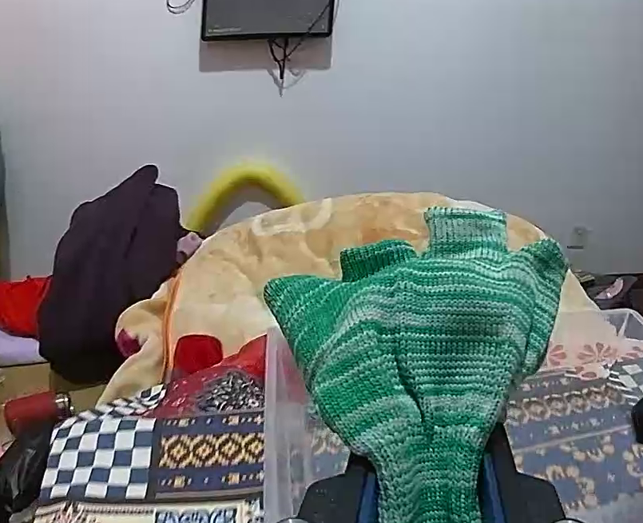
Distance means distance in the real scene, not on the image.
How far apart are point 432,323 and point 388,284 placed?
0.049 feet

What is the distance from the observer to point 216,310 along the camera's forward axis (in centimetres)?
73.3

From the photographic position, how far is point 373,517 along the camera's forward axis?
86mm

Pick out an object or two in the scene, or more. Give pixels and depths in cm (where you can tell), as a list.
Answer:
- green knitted glove (425, 358): 10.5 cm
- patterned quilt (153, 446): 30.6 cm
- clear plastic bin (285, 430)

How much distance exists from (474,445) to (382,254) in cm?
5.6

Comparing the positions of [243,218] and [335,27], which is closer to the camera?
[335,27]

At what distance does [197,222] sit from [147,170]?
588mm

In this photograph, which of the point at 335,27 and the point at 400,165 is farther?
the point at 400,165

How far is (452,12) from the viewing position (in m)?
1.44

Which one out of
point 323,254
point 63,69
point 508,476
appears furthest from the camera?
point 63,69

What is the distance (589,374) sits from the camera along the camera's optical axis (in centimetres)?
33.8

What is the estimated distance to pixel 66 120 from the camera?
1.45 m

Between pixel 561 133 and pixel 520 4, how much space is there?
0.52 meters

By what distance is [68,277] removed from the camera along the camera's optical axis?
31.88 inches

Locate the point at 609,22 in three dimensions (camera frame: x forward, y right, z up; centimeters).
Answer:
(146.4, 101.5, 94.6)

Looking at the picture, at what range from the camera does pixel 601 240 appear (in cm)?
183.8

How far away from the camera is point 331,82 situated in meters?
1.51

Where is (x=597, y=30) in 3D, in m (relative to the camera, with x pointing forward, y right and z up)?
(1.477, 0.964, 0.901)
